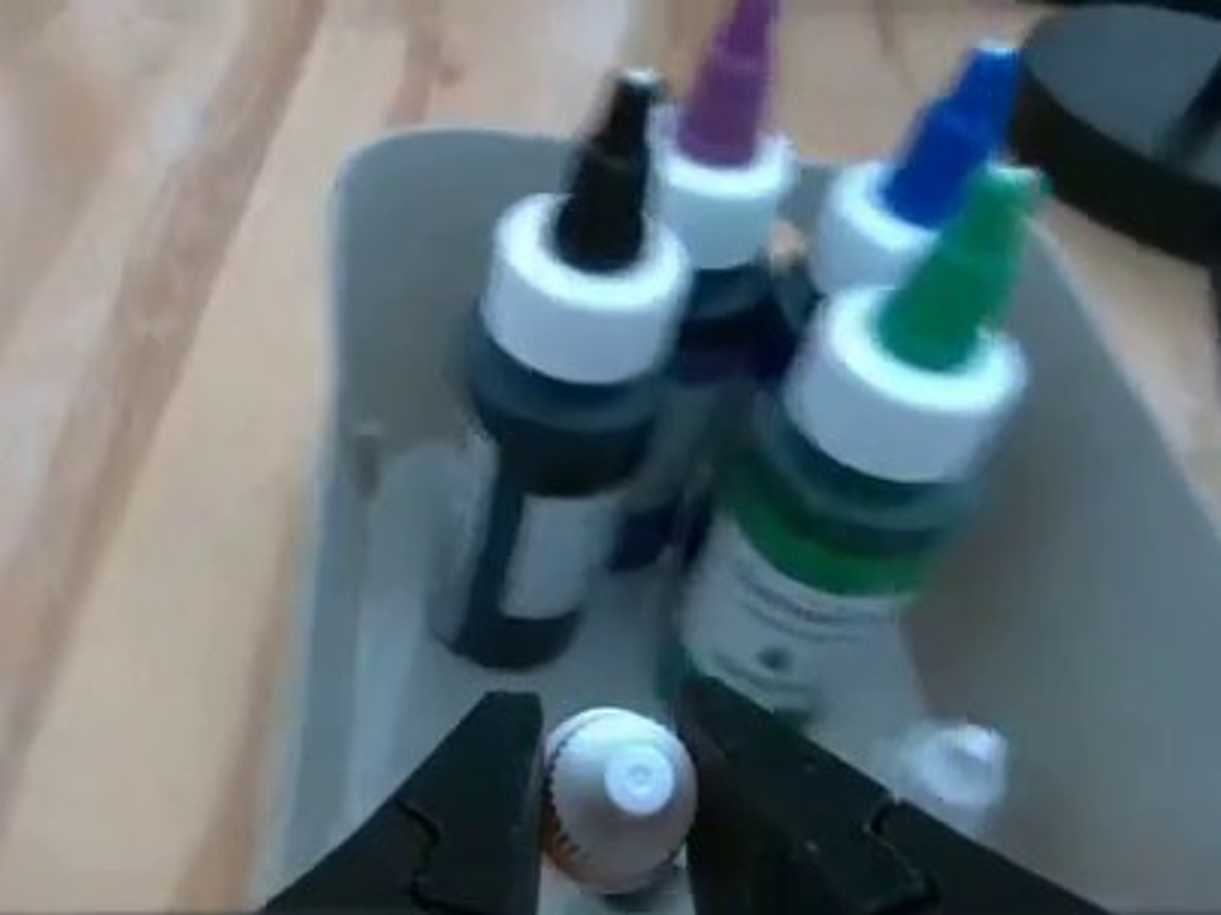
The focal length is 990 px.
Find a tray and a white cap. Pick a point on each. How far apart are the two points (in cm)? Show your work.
Tray: at (1210, 789), depth ≈ 14.3 cm
White cap: at (584, 327), depth ≈ 13.7 cm
Gap in the image plane ≈ 11.4 cm
Depth gap = 14.3 − 13.7 = 0.6 cm
Straight-line distance = √(gap in the image plane² + depth gap²) = √(11.4² + 0.6²) = 11.4 cm
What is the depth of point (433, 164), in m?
0.187
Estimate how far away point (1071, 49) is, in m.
0.383
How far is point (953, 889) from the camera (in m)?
0.060
